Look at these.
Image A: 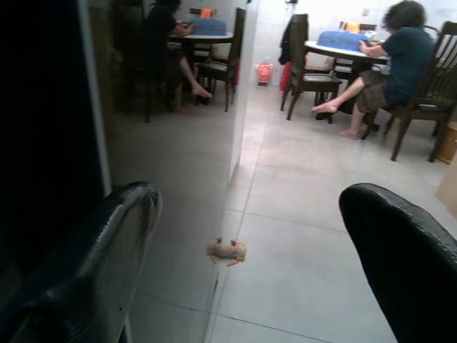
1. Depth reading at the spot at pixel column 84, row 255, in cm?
6.1 cm.
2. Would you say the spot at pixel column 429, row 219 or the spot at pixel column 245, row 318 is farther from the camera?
The spot at pixel column 245, row 318.
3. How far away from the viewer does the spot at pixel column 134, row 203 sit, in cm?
7.9 cm.
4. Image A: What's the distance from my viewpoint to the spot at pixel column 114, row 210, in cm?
7.3 cm.
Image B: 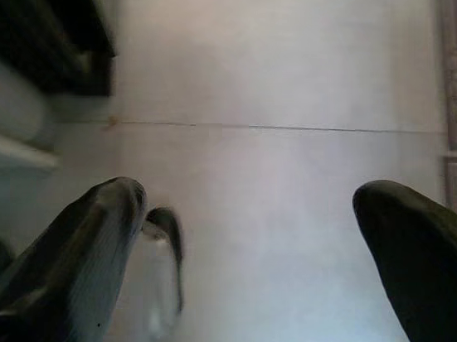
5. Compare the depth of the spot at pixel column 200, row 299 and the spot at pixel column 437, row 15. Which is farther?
The spot at pixel column 437, row 15.
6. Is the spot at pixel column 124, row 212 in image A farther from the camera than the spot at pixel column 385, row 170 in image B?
Nope.
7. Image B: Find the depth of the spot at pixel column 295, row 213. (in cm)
66.3 cm.
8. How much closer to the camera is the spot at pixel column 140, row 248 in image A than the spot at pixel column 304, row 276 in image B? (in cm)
57.4 cm.
